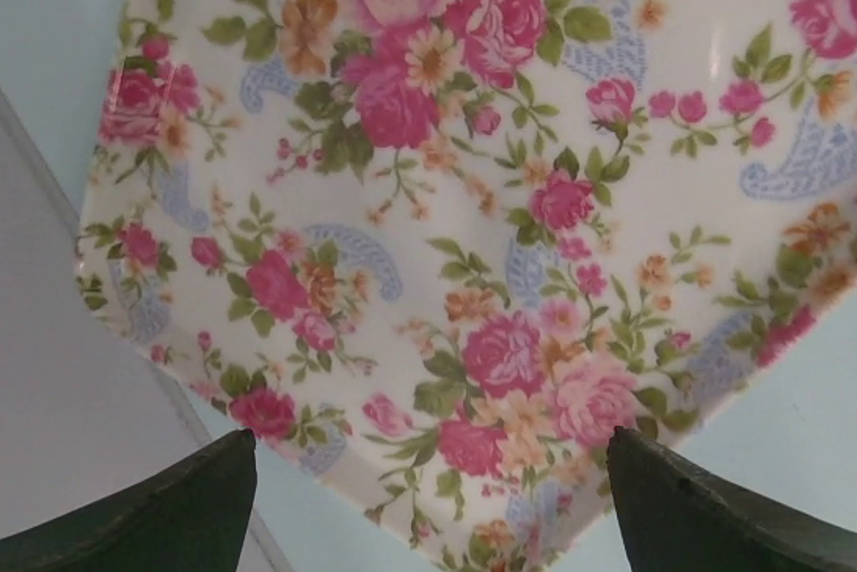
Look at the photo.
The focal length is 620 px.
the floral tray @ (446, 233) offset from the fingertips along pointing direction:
0.074 meters
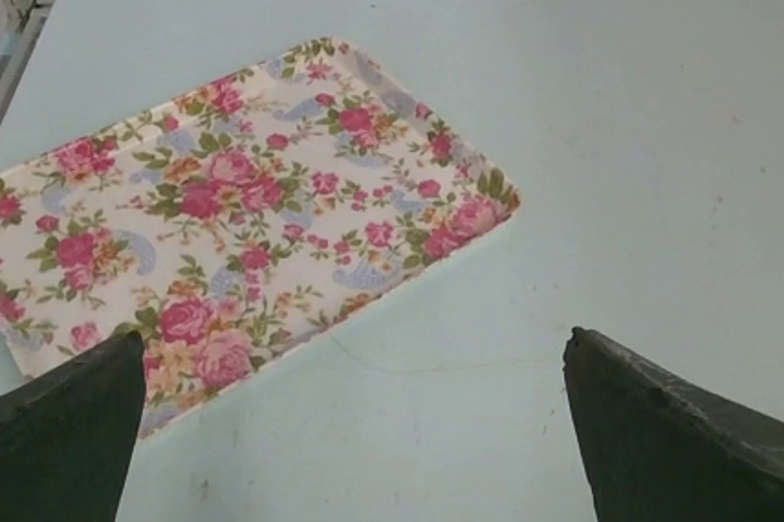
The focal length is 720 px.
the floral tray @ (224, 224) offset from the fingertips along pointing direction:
0.218 meters
